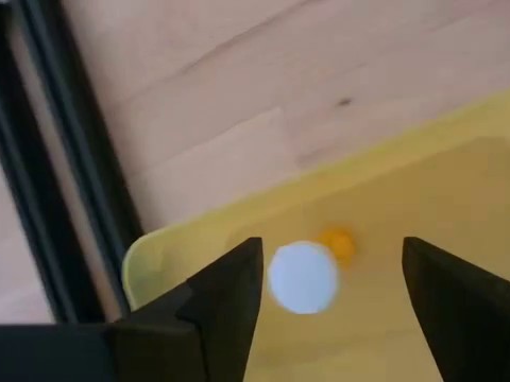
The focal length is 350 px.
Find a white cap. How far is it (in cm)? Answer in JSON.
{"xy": [302, 270], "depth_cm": 12.7}
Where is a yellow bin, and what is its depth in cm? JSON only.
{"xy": [507, 181], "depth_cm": 16.4}
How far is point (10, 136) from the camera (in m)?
0.217
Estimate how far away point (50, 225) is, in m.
0.224
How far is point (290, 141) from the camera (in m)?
0.191
